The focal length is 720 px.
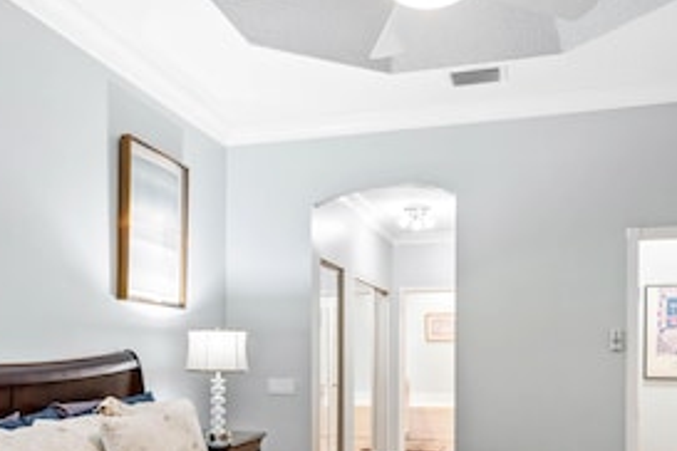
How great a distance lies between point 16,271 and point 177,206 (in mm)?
1542

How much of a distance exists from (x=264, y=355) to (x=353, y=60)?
215 centimetres

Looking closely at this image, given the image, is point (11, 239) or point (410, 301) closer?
point (11, 239)

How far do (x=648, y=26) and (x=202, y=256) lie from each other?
2878 millimetres

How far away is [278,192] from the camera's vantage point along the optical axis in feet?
17.5

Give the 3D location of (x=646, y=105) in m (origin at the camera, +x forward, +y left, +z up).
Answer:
(4.83, -1.88, 0.70)

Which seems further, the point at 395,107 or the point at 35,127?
the point at 395,107

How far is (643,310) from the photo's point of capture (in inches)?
228

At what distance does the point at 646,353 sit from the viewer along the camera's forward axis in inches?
225

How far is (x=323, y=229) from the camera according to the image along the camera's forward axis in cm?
577

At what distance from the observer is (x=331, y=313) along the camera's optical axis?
6.55 metres

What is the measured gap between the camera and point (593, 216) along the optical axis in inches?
190

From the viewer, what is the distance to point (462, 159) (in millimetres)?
5065

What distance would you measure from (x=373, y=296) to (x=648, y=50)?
425 centimetres

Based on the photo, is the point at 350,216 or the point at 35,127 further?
the point at 350,216

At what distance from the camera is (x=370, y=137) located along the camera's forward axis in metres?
5.24

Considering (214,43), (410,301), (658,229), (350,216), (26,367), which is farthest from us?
(410,301)

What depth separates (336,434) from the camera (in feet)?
21.5

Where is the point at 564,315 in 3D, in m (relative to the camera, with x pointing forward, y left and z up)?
(4.74, -1.43, -0.61)

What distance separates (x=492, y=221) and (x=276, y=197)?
152 cm

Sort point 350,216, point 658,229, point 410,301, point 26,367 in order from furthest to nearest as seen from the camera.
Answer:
1. point 410,301
2. point 350,216
3. point 658,229
4. point 26,367

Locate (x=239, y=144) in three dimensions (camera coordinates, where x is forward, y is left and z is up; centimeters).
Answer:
(545, 75, 56)

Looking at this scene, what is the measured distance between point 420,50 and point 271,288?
1986mm
